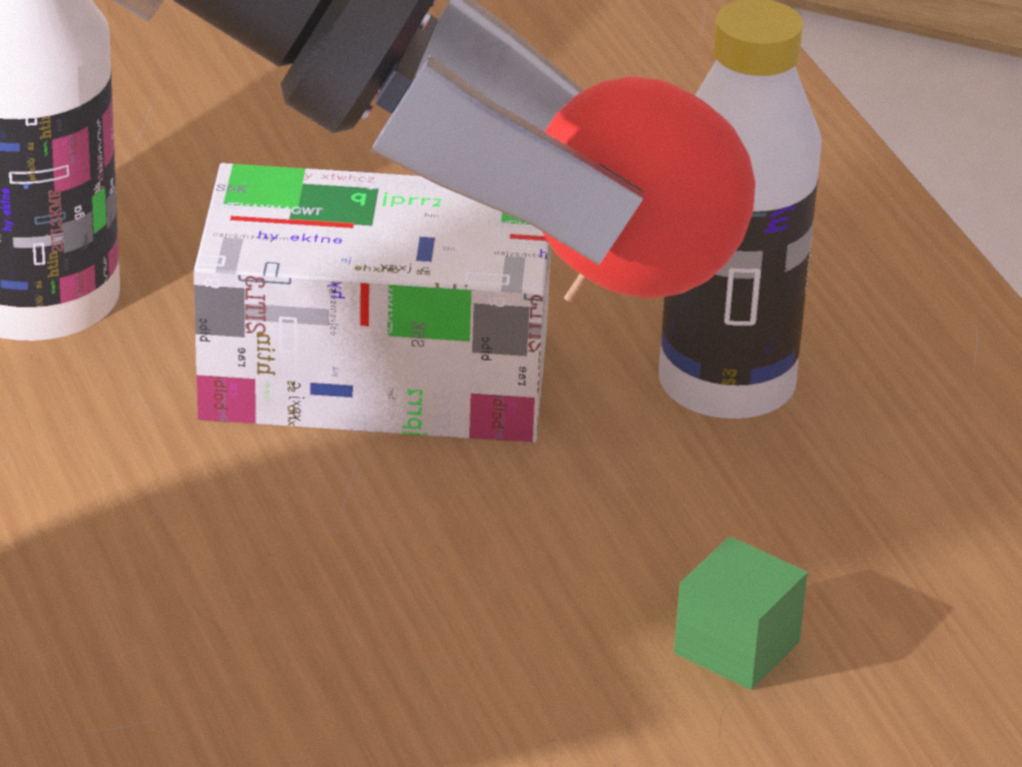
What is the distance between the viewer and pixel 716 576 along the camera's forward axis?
3.706 feet

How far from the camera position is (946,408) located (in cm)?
125.9

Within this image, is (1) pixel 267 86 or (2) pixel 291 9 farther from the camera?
(1) pixel 267 86

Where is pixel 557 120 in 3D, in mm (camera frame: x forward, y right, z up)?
(988, 13, 76)

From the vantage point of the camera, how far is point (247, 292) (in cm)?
120.2

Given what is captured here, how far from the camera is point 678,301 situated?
4.046 feet

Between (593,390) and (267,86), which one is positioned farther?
(267,86)

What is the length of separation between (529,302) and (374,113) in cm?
23.6

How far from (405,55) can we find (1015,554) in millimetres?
340

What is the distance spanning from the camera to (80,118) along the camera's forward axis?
122.7 cm

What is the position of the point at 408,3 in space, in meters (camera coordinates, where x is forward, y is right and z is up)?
(0.963, -0.029, 0.107)

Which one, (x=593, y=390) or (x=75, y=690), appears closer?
(x=75, y=690)

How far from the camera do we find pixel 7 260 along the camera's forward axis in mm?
1252

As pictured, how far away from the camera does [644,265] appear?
3.199 feet

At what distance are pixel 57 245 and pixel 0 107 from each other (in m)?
0.063

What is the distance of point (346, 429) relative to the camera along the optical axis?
1236 mm

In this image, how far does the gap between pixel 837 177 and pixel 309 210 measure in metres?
0.255

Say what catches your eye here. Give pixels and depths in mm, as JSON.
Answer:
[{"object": "cube", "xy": [740, 612], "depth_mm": 1116}]
